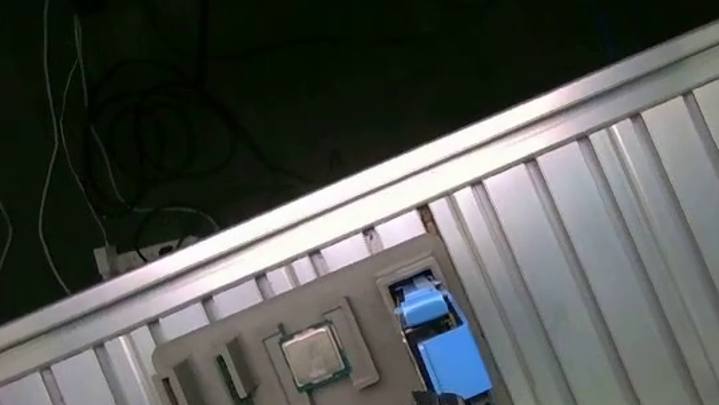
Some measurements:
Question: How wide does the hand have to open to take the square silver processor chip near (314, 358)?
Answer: ~3.4 centimeters

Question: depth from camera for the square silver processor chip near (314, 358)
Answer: ~33.7 centimeters

